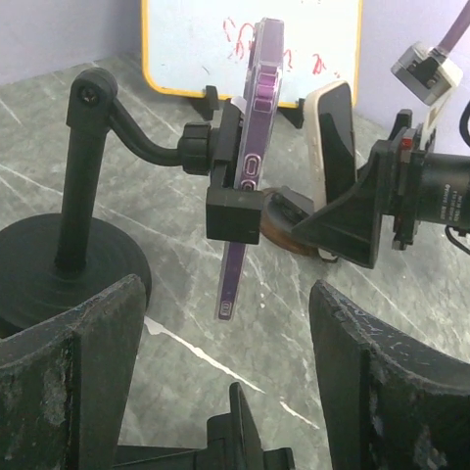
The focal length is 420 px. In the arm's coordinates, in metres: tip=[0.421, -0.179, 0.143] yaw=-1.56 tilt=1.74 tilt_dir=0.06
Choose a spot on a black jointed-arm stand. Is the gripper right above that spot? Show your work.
Black jointed-arm stand: at (61, 255)
Spot straight below the gripper: (154, 445)
Offset right in the image: about -0.081 m
Offset up in the image: about 0.091 m
Image right, in the arm's axes = (cos(yaw), sin(yaw)) = (cos(-1.56), sin(-1.56)) = (0.011, -1.000)
Image up, in the arm's axes = (-sin(yaw), cos(yaw)) = (1.000, 0.011)
Move = offset right * image right + offset up * image up = -0.081 * (0.011, -1.000) + 0.091 * (1.000, 0.011) = (0.090, 0.082) m
Goal = tip + move = (0.421, -0.179) + (0.090, 0.082) = (0.511, -0.097) m
Length of the move = sqrt(0.090^2 + 0.082^2) = 0.122 m
Lined up (within 0.02 m)? 0.122 >= 0.02, so no
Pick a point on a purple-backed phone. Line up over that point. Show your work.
Purple-backed phone: at (262, 85)
Spot straight below the gripper: (154, 445)
Offset right in the image: about -0.006 m (as if seen from straight overhead; perspective puts the point's pixel right of the landing spot)
Offset up in the image: about 0.043 m
Image right, in the arm's axes = (cos(yaw), sin(yaw)) = (cos(-1.56), sin(-1.56)) = (0.011, -1.000)
Image up, in the arm's axes = (-sin(yaw), cos(yaw)) = (1.000, 0.011)
Move = offset right * image right + offset up * image up = -0.006 * (0.011, -1.000) + 0.043 * (1.000, 0.011) = (0.043, 0.006) m
Goal = tip + move = (0.421, -0.179) + (0.043, 0.006) = (0.464, -0.173) m
Length of the move = sqrt(0.043^2 + 0.006^2) = 0.043 m
Already lined up (within 0.02 m)? 0.043 >= 0.02, so no
